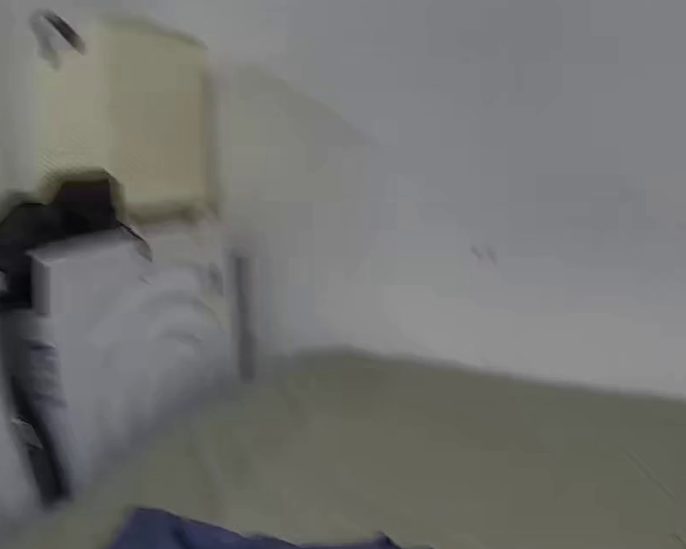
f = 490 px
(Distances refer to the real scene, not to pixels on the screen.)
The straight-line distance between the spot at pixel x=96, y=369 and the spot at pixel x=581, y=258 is 0.971 m.
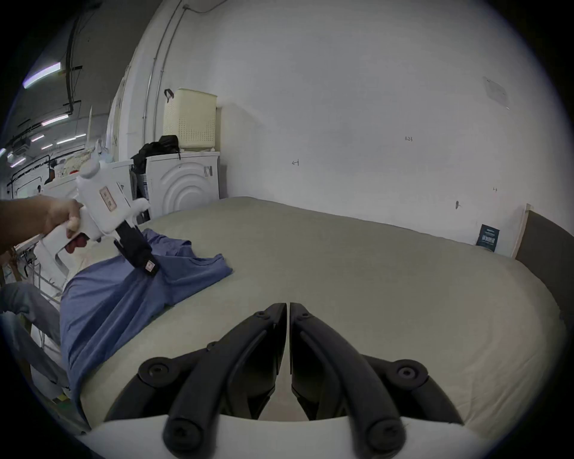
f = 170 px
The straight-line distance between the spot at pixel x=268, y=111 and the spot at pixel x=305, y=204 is 0.675 m.
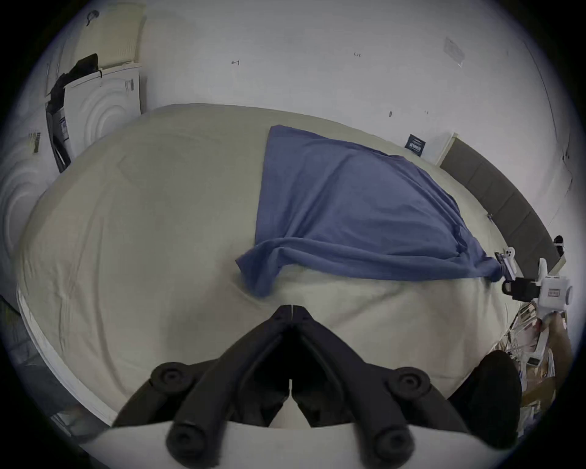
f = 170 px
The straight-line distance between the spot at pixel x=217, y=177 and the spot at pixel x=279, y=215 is 0.126 m.
